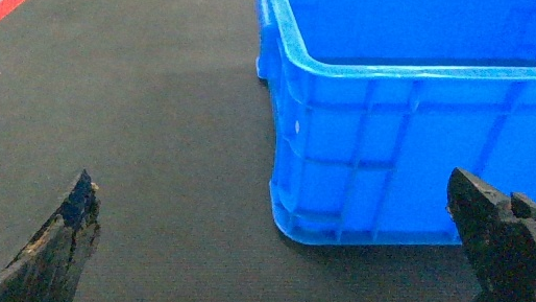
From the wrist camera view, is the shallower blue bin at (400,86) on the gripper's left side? nope
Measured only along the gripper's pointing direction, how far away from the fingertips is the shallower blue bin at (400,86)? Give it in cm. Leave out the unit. 14.6
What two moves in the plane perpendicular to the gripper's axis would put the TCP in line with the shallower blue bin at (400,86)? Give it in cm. right: 9.1 / down: 5.8
